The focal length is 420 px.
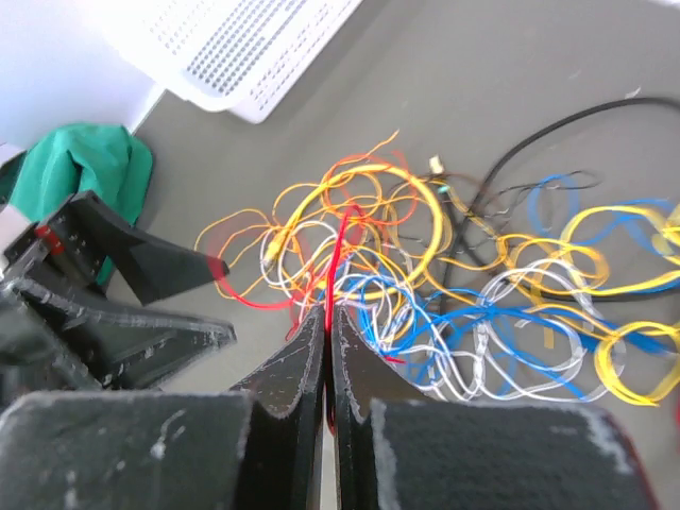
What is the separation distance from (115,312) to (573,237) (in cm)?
41.2

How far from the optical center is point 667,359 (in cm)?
37.3

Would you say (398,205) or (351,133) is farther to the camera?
(351,133)

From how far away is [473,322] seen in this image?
42.0 centimetres

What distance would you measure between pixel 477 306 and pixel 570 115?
0.237 metres

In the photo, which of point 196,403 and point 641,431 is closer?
point 196,403

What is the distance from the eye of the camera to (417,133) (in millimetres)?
498

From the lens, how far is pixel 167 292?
1.120ft

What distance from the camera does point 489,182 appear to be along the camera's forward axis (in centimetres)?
45.7

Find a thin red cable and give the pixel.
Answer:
(330, 281)

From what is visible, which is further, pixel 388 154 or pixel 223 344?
pixel 388 154

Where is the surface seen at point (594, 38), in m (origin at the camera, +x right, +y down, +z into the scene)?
(0.290, -0.250, 0.468)

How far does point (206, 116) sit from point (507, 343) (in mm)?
494

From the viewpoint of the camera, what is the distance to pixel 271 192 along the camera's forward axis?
0.533 m

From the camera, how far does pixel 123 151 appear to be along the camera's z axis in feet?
1.780

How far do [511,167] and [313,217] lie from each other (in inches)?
9.13

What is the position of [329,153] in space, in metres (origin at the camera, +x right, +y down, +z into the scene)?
(-0.012, -0.132, 0.524)

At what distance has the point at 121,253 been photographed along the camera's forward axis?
0.319 m
